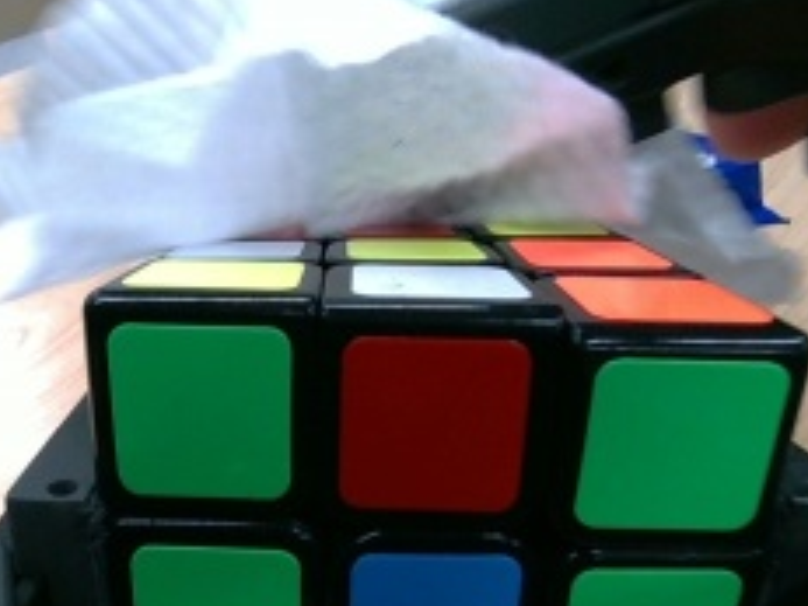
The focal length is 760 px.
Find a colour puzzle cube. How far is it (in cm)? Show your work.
Pixel: (442, 495)
Endpoints: (110, 525), (764, 525)
Size in pixels = 764 − 110 = 654 px
True size ≈ 5.9 cm
Distance = focal length × true size / size in pixels = 760 × 5.9 / 654 = 6.9 cm
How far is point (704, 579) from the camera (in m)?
0.069
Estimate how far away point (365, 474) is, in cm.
6.7
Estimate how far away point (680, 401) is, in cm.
6.3
